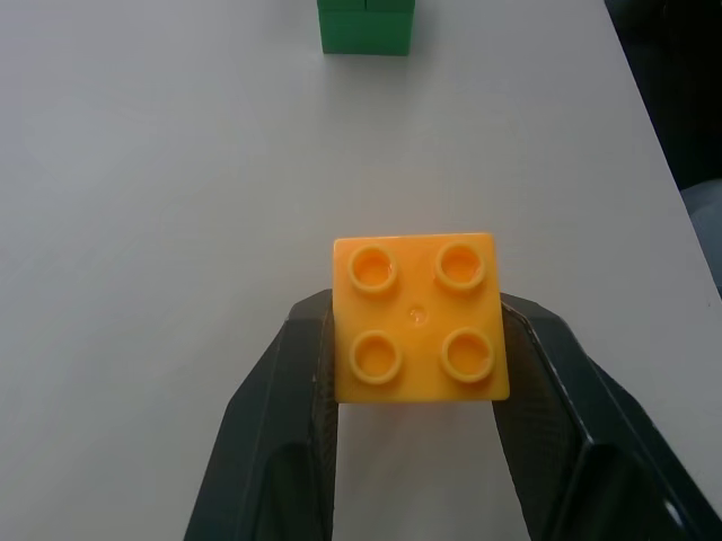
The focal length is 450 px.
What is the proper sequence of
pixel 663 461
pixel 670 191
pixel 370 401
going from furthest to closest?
pixel 670 191 → pixel 370 401 → pixel 663 461

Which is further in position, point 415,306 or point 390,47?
point 390,47

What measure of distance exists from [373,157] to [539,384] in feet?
0.311

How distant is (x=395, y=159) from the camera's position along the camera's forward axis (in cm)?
14.2

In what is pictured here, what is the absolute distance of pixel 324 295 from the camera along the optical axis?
0.094 metres

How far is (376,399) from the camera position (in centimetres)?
8.1

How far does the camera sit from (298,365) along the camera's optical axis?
0.068 metres

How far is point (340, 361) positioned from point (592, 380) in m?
0.042

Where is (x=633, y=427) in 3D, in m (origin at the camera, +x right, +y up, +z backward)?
(0.037, -0.021, -0.060)

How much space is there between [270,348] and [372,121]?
0.323ft

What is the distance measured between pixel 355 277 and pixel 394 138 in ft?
0.245

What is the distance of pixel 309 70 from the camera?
0.152 metres

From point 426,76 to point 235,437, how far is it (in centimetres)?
13.4

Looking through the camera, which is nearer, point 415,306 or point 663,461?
point 663,461

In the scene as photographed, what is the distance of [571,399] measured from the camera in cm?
6.2

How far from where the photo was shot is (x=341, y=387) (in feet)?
0.268

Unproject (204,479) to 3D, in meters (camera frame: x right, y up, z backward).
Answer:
(-0.020, -0.027, -0.057)

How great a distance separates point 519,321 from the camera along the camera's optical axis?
78 millimetres

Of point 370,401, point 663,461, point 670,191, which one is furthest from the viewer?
point 670,191

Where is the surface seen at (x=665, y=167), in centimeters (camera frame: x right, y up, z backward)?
(9.5, 3.3, -13.7)

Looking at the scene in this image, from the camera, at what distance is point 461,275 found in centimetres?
8.7

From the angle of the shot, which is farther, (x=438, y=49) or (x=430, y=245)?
(x=438, y=49)

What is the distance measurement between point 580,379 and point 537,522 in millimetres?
24
